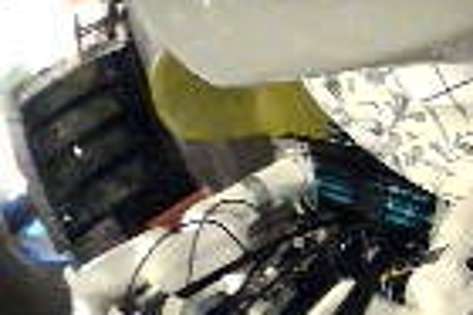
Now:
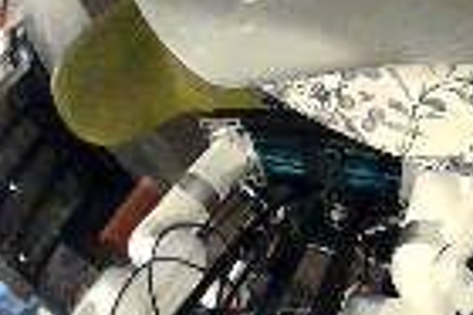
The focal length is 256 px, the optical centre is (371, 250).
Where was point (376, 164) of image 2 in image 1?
[413, 204]
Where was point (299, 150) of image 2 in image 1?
[350, 181]
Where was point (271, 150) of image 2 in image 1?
[327, 177]
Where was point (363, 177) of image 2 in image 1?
[400, 215]
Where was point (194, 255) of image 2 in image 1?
[240, 233]
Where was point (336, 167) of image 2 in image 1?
[378, 201]
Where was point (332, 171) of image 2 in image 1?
[375, 204]
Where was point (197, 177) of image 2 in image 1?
[259, 181]
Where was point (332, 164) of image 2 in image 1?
[376, 197]
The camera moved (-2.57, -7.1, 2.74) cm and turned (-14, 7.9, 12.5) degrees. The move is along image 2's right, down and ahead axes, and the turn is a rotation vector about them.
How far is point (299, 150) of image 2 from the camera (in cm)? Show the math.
In image 1: (350, 181)
Lens distortion: too large to triangulate
Estimated depth ≈ 48.7 cm
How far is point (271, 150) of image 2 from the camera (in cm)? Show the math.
In image 1: (327, 177)
Lens distortion: too large to triangulate
Estimated depth ≈ 50.5 cm
